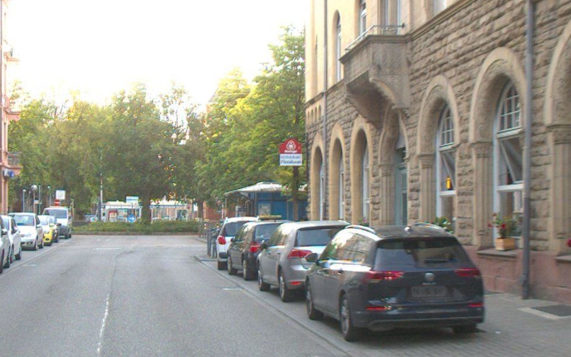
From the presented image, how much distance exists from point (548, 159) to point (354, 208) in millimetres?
12928

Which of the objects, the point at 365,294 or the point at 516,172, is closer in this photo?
the point at 365,294

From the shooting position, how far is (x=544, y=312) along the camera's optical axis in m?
13.9

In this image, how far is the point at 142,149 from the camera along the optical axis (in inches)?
3106

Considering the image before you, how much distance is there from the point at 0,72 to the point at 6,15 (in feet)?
14.5

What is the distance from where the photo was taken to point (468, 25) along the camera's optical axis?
19.2 meters

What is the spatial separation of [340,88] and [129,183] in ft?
168

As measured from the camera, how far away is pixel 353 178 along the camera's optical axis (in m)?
28.4

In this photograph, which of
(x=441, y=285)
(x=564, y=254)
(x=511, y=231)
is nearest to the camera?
(x=441, y=285)

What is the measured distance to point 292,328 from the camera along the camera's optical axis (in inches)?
561

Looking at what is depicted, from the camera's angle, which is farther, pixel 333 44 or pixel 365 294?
pixel 333 44

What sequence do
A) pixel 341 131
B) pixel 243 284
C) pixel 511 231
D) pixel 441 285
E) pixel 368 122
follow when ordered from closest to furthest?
pixel 441 285
pixel 511 231
pixel 243 284
pixel 368 122
pixel 341 131

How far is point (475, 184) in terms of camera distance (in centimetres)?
1885

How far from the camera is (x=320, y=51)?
109 feet

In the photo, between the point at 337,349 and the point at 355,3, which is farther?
the point at 355,3

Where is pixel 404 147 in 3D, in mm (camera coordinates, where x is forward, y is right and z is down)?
(25100, 3025, -749)

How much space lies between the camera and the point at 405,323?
12098 mm

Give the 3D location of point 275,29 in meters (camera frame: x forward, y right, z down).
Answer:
(51.32, -0.58, -7.55)

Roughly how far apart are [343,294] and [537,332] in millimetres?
2528

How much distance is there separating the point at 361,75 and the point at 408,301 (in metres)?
12.5

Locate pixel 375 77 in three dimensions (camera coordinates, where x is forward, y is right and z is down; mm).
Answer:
(22721, 2067, -2240)

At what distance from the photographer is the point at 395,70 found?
74.8ft

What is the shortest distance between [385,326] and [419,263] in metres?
0.86
